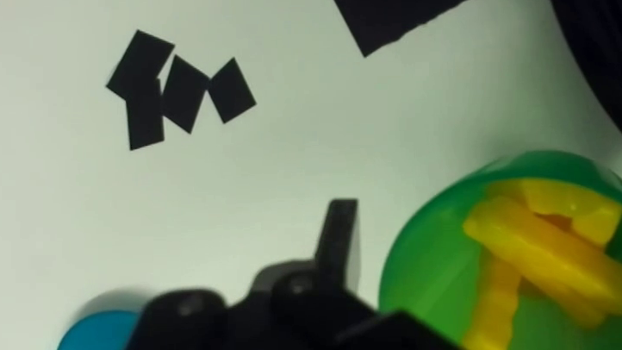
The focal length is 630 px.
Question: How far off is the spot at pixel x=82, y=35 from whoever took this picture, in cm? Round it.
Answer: 28

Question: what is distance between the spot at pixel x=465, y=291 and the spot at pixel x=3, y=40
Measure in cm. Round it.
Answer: 23

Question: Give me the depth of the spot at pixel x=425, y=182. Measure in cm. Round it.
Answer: 23

